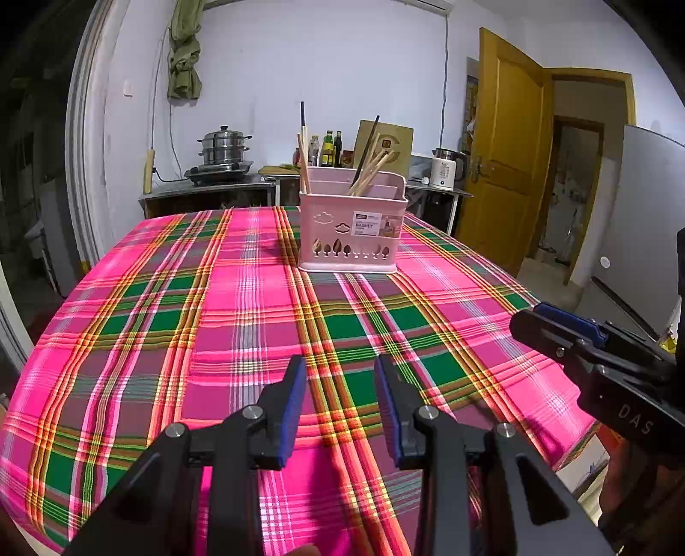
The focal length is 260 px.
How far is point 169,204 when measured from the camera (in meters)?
1.190

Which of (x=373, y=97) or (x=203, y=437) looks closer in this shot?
(x=203, y=437)

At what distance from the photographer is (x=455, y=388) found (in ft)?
0.675

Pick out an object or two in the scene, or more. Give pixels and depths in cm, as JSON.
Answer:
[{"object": "chopsticks", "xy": [369, 179], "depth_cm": 33.6}, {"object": "pink utensil basket", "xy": [349, 233], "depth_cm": 34.8}, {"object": "plaid tablecloth", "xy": [240, 308], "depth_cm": 28.0}]

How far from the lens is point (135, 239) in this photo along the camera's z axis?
442 mm

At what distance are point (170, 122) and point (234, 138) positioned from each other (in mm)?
522

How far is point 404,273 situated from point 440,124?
173.6cm

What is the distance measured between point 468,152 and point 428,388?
199.2 centimetres

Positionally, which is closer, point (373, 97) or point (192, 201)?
point (192, 201)

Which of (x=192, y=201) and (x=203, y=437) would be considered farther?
(x=192, y=201)

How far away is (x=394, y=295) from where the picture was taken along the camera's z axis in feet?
1.080

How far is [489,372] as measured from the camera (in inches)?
8.74

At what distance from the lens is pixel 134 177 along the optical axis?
2.950 ft

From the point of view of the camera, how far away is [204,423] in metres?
0.157

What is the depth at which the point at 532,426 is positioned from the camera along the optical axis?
16.3 cm

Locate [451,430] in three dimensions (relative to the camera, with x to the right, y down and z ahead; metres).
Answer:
(0.034, 0.041, 0.066)

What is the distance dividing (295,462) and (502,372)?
212mm

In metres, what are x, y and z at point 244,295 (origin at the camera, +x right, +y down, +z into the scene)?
(-0.113, 0.002, 0.302)
